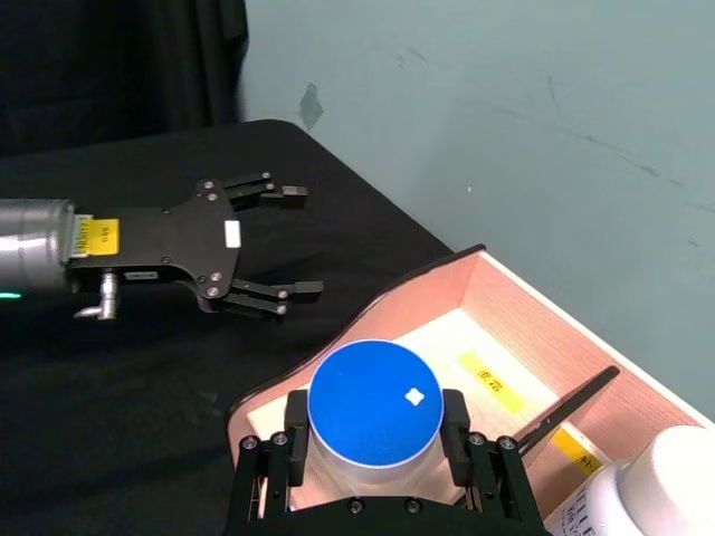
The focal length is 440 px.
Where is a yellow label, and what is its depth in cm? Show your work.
Position in the image: (470, 360)
Endpoints: (463, 354), (521, 410)
Span in the image = √((521 - 463)² + (410 - 354)²) = 81 px
Actual span ≈ 4.9 cm
Distance from the camera = focal length × actual span / span in the image = 440 × 4.9 / 81 = 26.6 cm
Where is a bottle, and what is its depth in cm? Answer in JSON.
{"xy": [656, 494], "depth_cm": 13.4}
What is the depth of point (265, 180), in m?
0.32
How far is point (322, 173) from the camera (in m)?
0.64
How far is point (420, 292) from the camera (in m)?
0.28
